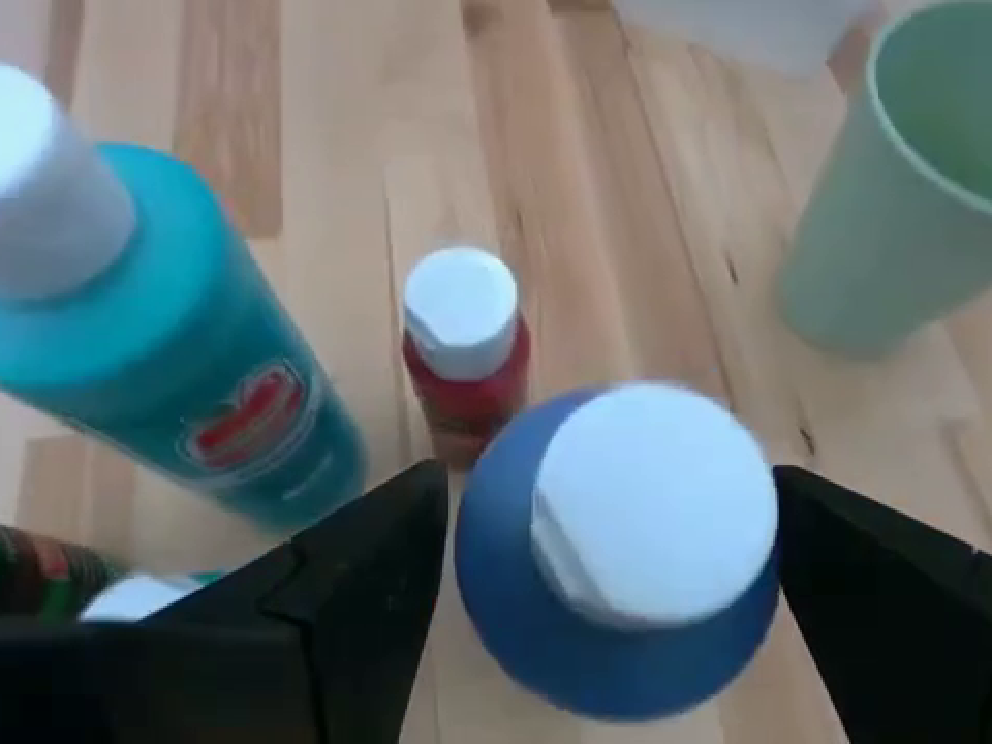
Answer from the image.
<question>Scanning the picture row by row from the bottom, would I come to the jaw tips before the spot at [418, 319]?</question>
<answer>Yes.</answer>
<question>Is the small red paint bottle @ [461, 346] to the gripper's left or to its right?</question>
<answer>It's left for the small red paint bottle @ [461, 346].</answer>
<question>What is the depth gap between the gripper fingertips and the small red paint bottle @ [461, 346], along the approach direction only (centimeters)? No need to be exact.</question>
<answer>Roughly 5 cm ahead of the tips.</answer>
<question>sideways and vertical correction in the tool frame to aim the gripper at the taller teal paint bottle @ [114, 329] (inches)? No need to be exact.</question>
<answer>The alignment correction needed for the taller teal paint bottle @ [114, 329] in the gripper's frame is 3 in left and 1 in up.</answer>
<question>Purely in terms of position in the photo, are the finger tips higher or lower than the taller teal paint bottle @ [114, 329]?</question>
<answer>The finger tips are lower in the photo.</answer>
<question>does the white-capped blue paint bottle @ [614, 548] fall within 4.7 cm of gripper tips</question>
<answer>Yes</answer>
